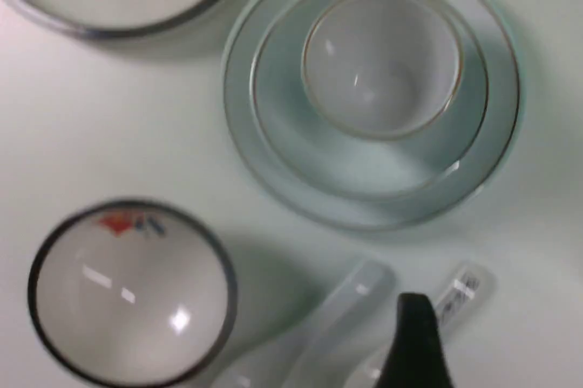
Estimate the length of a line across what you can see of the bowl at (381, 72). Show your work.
Real size ≈ 9.8 cm
Edge pixels: (302, 70), (461, 70)
Size in the image = 461 - 302 = 159 px
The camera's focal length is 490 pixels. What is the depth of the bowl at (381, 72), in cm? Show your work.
Depth = focal length * real size / size in the image = 490 * 9.8 / 159 = 30.2 cm
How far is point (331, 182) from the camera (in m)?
0.301
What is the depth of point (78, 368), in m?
0.259
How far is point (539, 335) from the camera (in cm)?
31.1
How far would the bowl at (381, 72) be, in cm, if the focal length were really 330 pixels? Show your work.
Depth = focal length * real size / size in the image = 330 * 9.8 / 159 = 20.3 cm
